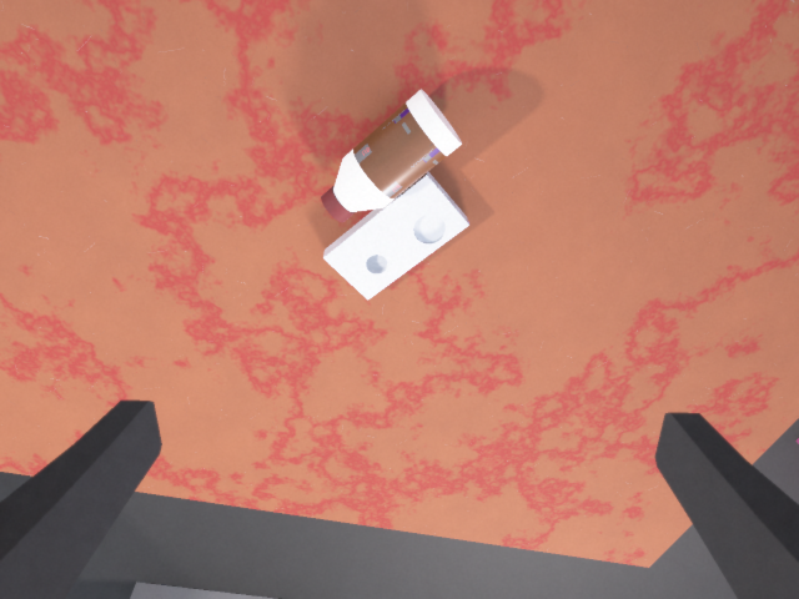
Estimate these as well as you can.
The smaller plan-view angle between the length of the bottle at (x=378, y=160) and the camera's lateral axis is 40 degrees.
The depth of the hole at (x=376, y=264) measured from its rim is 0.3 inches.
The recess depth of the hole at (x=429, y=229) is 0.2 inches.
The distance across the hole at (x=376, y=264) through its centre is 0.8 inches.
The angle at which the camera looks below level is 57 degrees.
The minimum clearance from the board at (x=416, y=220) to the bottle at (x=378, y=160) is 0.3 inches.
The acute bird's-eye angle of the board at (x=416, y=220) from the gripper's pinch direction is 40 degrees.
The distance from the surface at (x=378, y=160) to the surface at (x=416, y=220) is 3.2 inches.
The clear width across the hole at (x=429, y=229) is 1.2 inches.
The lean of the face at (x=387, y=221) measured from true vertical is 90 degrees.
